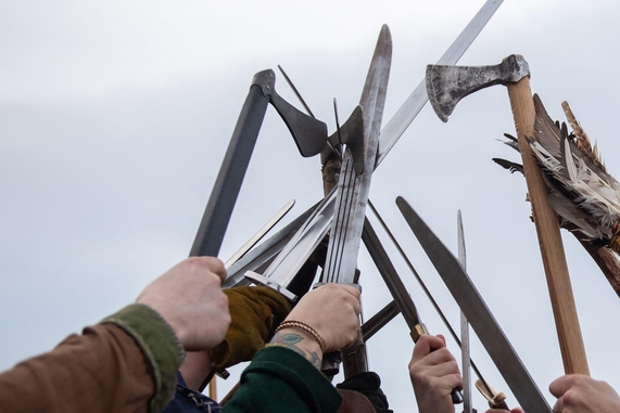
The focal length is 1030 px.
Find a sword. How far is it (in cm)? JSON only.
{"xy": [351, 194], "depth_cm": 116.7}
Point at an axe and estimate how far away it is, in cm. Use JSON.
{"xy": [541, 209], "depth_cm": 123.3}
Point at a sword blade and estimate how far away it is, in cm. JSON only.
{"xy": [387, 142], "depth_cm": 126.2}
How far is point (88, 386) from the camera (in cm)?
68.2
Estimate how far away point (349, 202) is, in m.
1.160
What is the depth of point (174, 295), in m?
0.757
